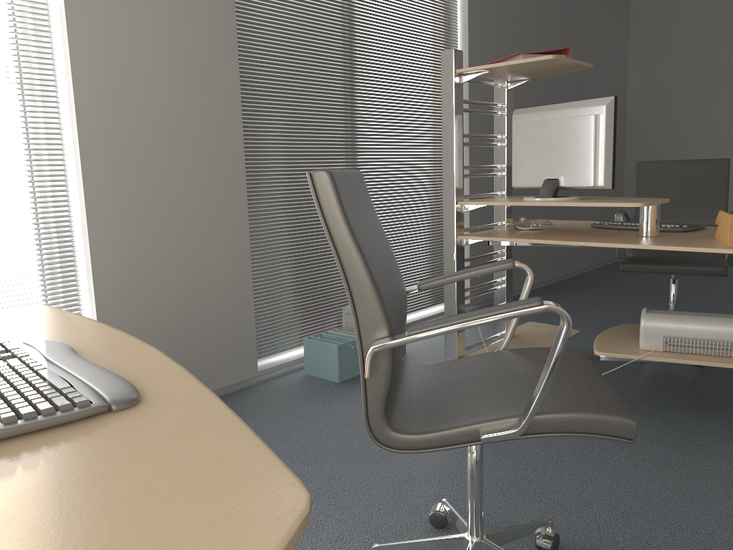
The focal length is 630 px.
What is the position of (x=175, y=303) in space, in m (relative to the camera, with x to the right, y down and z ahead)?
(-0.86, 0.13, 2.84)

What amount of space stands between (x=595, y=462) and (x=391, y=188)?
2.25m

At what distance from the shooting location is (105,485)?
65 centimetres

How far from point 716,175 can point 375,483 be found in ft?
8.69

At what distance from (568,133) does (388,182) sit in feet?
4.89

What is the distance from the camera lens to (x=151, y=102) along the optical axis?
2.68 m

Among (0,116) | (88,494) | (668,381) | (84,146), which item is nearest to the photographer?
(88,494)

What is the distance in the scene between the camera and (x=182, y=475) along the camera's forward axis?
663mm

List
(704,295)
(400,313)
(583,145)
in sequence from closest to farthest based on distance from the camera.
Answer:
(400,313), (583,145), (704,295)

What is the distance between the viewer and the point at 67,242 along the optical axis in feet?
8.28

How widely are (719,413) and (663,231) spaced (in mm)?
804

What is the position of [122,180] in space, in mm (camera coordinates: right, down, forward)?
(-1003, -388, 2613)

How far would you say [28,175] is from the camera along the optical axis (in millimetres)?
2399

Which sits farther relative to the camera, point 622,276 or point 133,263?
point 622,276

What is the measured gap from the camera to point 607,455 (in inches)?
90.3

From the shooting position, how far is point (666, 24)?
638cm

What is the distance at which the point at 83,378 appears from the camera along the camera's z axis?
94 centimetres

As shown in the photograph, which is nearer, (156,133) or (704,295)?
(156,133)

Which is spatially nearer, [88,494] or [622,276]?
[88,494]

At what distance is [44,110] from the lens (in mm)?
2497

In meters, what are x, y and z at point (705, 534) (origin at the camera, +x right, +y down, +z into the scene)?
(0.95, 0.73, 1.79)

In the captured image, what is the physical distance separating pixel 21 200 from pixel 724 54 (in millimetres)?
6253

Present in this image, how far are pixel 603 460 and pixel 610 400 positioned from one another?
1035 mm
